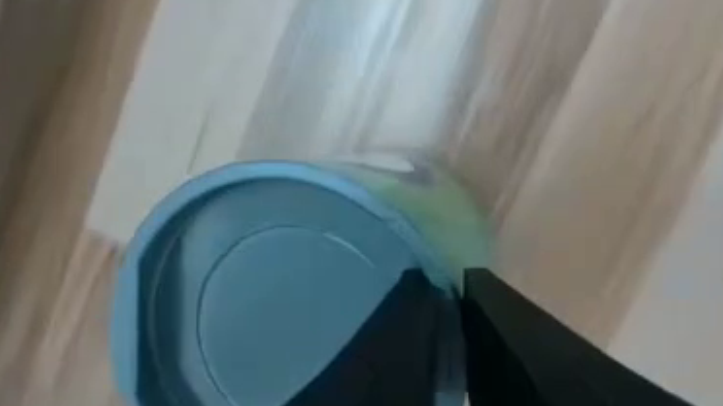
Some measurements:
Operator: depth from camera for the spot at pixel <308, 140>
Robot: 0.201 meters
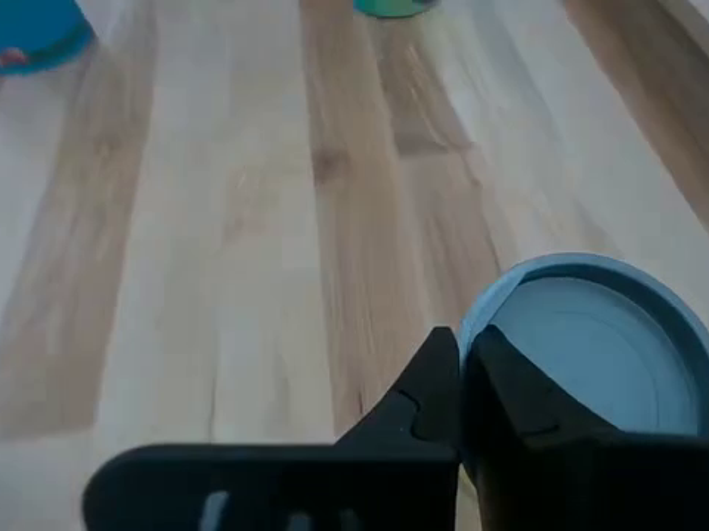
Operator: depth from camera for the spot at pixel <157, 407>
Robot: 0.186 meters
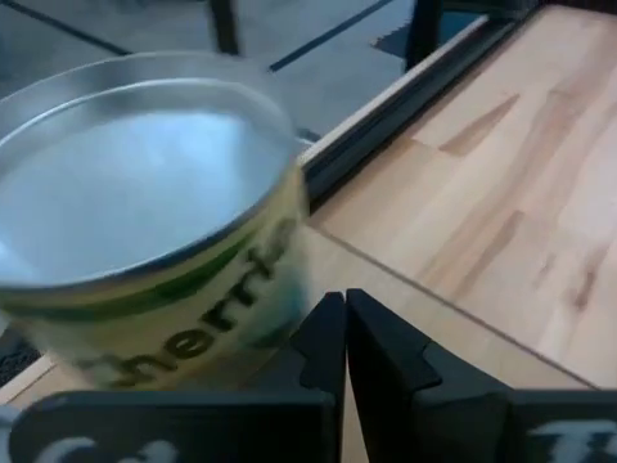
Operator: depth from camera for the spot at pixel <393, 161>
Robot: 0.287 meters
